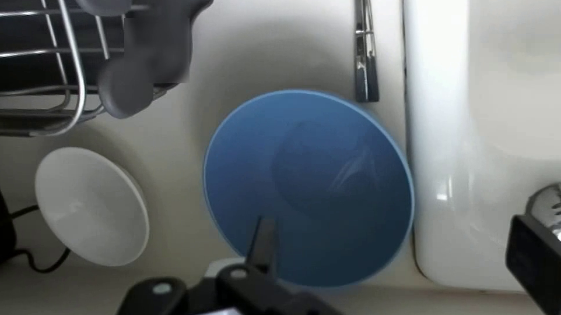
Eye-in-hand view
the blue bowl at (317, 178) z-depth: 0.391 m
front-most of the surface at (128, 39), the surface at (146, 251): The surface at (128, 39)
the white bowl at (91, 206) camera distance: 0.486 m
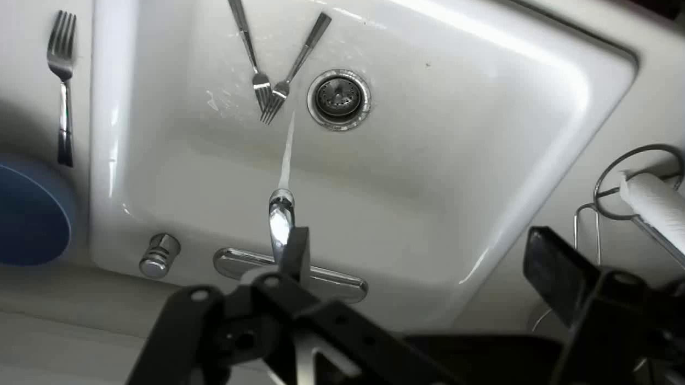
the surface at (72, 208) z-depth: 0.544 m
front-most of the blue bowl at (25, 214), the surface at (446, 339): The surface at (446, 339)
the white sink at (428, 160) camera distance: 0.767 m
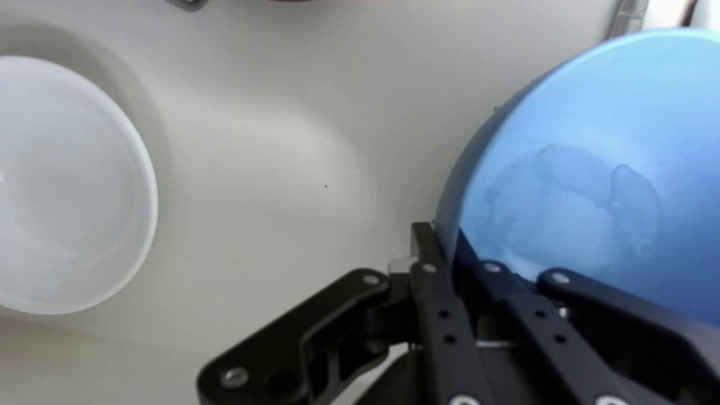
the white bowl at (72, 185) z-depth: 0.238 m
front-most of the desk at (287, 169), the surface at (500, 169): The surface at (500, 169)
the surface at (57, 58) camera distance: 0.236 m
